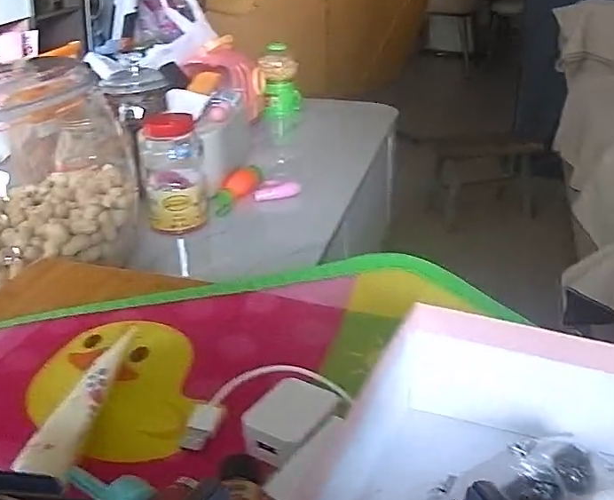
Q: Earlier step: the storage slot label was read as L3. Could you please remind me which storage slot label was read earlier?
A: It was L3.
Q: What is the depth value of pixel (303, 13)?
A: The range from the camera to pixel (303, 13) is 1922 mm.
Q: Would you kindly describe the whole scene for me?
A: In the foreground, a colourful mat with a yellow duck holds a white charger and cable, beside an open box with a pink edge and some dark items inside. Behind it, a grey surface holds clear jars, one filled with what look like peanuts, along with other colourful items. Further back there is a dim floor with a stool, and beige fabric hangs on the right.
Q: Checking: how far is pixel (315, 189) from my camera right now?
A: The z-distance from the camera to pixel (315, 189) is 991 mm.
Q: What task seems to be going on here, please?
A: It may be sorting or packing small items into the open box, though the photo doesn't make this certain.
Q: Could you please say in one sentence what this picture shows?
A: It shows a cluttered indoor space with a bright duck-patterned mat, an open box and a charger in front, and jars and other items on a grey surface behind.
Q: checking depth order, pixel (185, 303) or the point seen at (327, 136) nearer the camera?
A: The nearer to the camera, of pixel (185, 303) and the point seen at (327, 136), is pixel (185, 303).
